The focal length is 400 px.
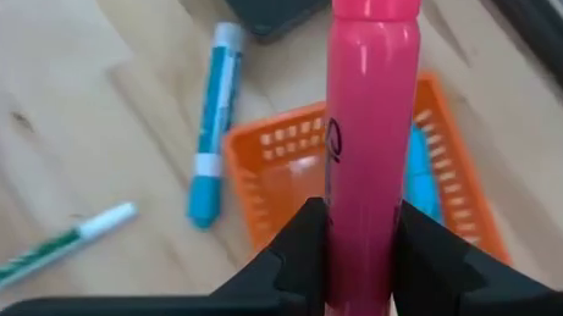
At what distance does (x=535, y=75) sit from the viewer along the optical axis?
26.0 cm

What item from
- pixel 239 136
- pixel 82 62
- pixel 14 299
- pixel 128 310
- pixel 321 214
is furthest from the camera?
pixel 82 62

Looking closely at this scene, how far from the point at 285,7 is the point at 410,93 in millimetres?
206

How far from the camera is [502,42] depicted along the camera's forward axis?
26.3cm

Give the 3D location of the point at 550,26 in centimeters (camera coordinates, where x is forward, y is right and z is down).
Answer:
(25.1, 18.3, -9.0)

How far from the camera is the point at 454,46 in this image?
261 mm

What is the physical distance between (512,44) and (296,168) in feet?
0.580

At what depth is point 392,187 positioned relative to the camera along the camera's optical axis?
7.8cm

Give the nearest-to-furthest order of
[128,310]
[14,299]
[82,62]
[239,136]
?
1. [128,310]
2. [239,136]
3. [14,299]
4. [82,62]

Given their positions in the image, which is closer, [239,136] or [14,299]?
[239,136]

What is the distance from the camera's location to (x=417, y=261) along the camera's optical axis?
7.5 cm

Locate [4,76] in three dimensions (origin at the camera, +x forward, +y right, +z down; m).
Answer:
(0.248, -0.164, -0.049)

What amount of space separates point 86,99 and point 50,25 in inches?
2.11

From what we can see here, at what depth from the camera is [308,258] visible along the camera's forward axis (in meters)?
0.072

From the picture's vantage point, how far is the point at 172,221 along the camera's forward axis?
9.37 inches

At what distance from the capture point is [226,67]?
0.236 m

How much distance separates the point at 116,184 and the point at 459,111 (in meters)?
0.219

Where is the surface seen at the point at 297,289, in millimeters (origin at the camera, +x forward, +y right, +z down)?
(62, 3, 20)

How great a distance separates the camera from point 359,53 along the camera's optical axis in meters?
0.068

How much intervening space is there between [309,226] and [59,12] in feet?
0.804

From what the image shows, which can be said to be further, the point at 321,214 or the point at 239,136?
the point at 239,136

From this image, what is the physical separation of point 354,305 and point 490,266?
0.105 feet

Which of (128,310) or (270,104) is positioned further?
(270,104)
